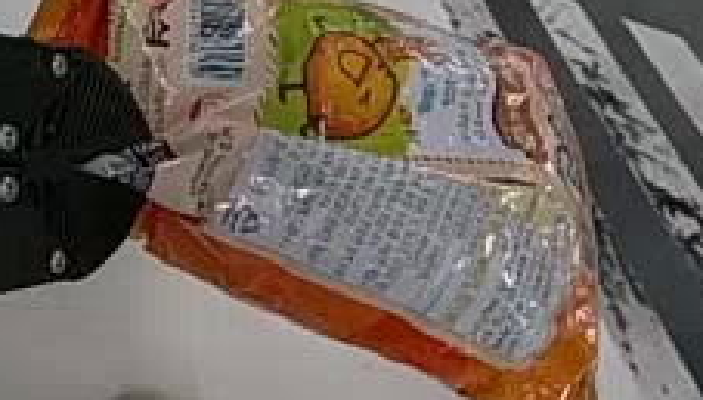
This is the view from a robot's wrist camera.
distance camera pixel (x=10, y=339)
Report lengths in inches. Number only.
11.5
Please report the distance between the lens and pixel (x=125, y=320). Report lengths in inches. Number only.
12.8
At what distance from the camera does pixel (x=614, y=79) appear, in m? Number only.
2.759
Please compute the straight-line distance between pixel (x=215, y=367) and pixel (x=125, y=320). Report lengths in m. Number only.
0.049
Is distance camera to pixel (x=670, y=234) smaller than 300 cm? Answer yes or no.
yes
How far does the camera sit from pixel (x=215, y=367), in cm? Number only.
33.7
